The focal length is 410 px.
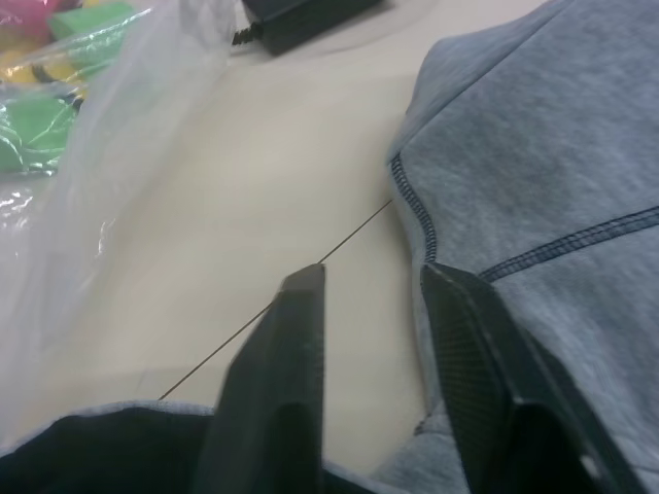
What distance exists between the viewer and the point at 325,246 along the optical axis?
210 mm

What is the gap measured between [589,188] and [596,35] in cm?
5.7

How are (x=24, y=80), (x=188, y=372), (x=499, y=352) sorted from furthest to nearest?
(x=24, y=80) → (x=188, y=372) → (x=499, y=352)

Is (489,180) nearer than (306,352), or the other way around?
(306,352)

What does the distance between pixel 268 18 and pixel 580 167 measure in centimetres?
25.7

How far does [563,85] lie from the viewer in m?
0.134

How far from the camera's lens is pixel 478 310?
0.233ft

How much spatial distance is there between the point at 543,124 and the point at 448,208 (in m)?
0.046

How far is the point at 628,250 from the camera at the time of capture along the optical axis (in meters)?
0.114

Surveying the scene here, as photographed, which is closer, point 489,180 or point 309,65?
point 489,180

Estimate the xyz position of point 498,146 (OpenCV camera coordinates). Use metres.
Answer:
(0.062, -0.037, 0.148)

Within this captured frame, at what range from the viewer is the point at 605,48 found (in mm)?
133

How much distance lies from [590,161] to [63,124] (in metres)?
0.268

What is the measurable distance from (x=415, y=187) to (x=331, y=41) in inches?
7.39

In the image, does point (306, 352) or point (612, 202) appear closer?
point (306, 352)

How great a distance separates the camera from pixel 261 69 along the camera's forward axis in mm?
303

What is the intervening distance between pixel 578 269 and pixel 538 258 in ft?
0.054

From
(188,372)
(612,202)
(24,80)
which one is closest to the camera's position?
(612,202)

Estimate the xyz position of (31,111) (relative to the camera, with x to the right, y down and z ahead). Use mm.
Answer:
(-181, -84, 245)

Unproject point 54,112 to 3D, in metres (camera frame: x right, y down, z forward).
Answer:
(-0.166, -0.082, 0.243)

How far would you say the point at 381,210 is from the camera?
21.7 cm

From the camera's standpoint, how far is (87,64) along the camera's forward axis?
0.263 metres

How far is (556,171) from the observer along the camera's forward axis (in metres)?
0.131
